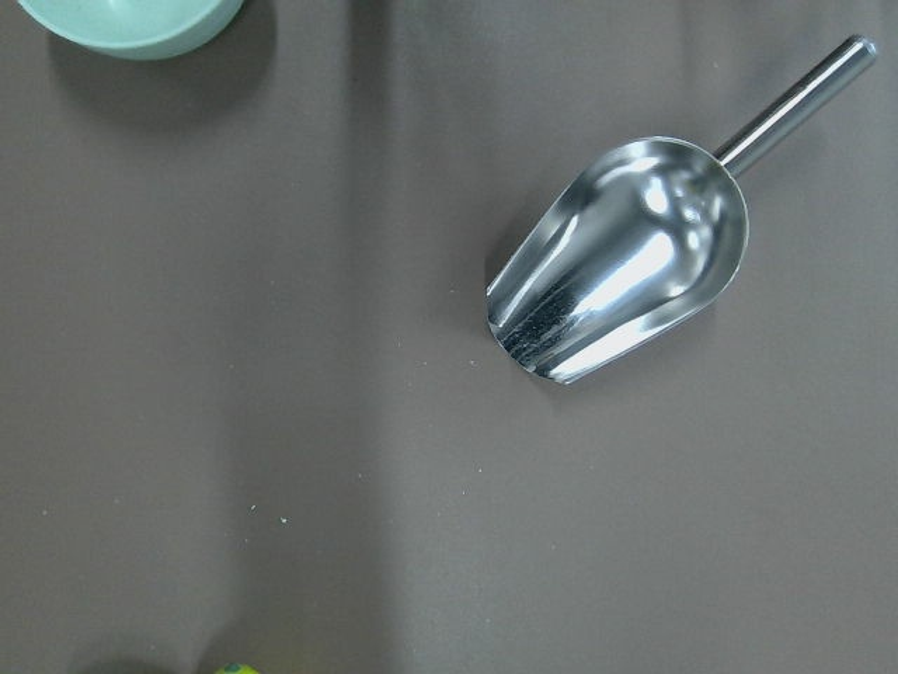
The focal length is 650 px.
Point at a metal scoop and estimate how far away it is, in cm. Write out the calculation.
Pixel: (637, 246)
Opposite edges: (653, 138), (733, 275)
Apparent size = sqrt((733 - 653)^2 + (275 - 138)^2) = 159 px
True size: about 8.4 cm
Distance = focal length * true size / apparent size = 650 * 8.4 / 159 = 34.3 cm
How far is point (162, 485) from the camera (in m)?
0.38
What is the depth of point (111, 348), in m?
0.38
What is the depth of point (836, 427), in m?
0.38
